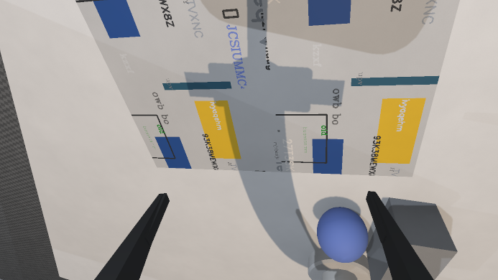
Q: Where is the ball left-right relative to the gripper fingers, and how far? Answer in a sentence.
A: I need to move sideways to line up with the ball, and the move is 73 millimeters right.
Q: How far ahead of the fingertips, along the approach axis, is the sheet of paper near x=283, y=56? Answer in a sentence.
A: The sheet of paper lies ahead of the gripper tips, along the gripper axis, by 113 millimeters.
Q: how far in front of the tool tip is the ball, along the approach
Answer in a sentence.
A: For the fingertips to be even with the ball, the arm must advance 55 millimeters.
